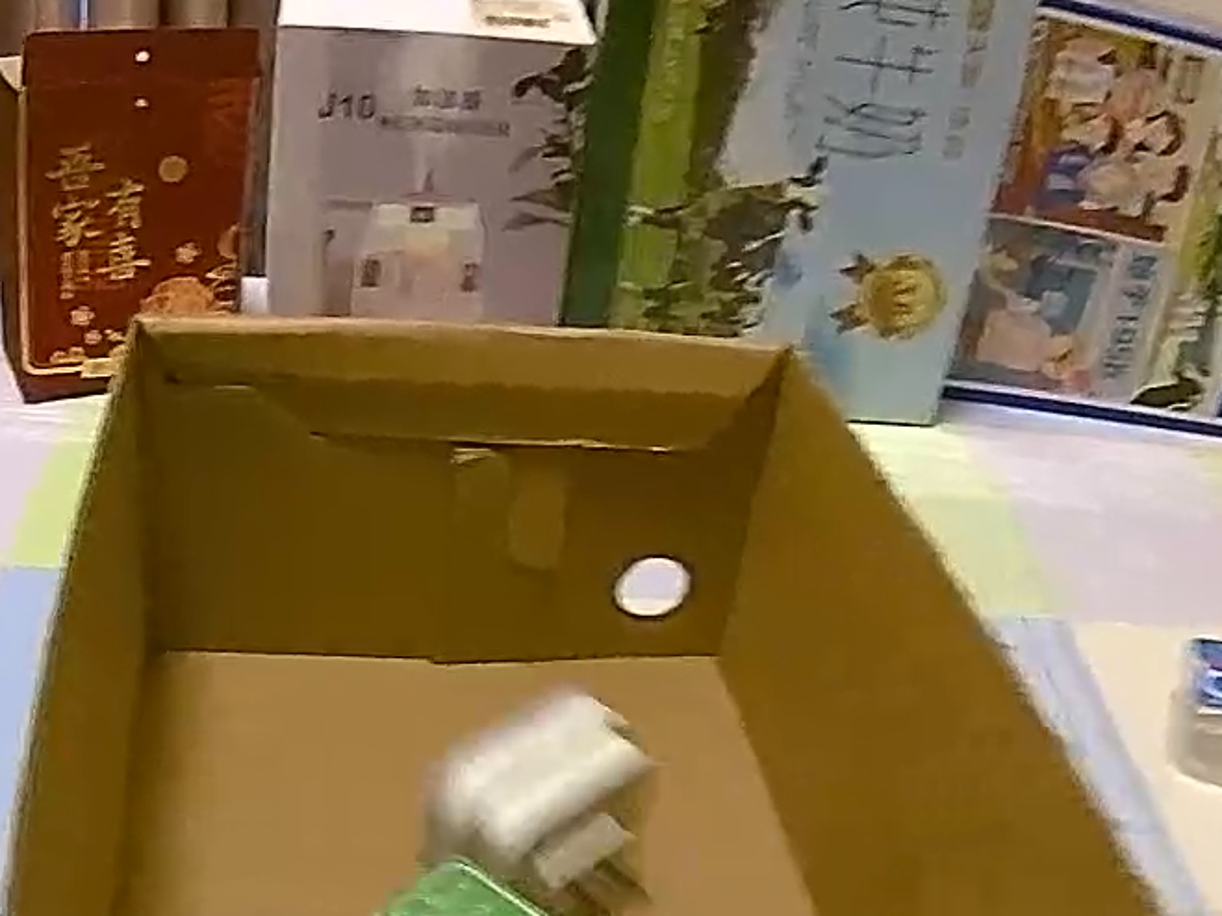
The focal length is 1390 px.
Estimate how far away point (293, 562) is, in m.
0.463
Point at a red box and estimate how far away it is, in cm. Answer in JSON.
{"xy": [134, 214], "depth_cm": 58.1}
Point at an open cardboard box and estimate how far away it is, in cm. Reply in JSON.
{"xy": [959, 640], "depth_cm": 32.4}
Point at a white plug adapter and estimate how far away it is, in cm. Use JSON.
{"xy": [542, 798], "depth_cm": 35.7}
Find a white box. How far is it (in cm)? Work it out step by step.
Location: (421, 149)
Edge pixels: (266, 134), (573, 164)
Size in the image = sqrt((573 - 266)^2 + (164 - 134)^2) = 308 px
True size: about 13.3 cm
Depth = focal length * true size / size in the image = 1390 * 13.3 / 308 = 60.0 cm
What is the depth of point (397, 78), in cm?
54.8
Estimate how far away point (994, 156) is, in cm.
58.7
